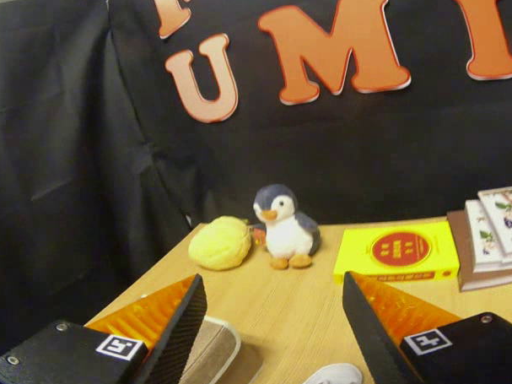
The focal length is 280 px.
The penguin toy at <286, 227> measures 11.4 cm across.
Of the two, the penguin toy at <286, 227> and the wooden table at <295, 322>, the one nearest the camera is the wooden table.
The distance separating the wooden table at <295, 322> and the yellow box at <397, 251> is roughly 26.7 cm.
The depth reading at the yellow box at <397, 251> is 51.7 cm.
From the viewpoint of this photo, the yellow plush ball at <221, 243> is 64.3 cm away.
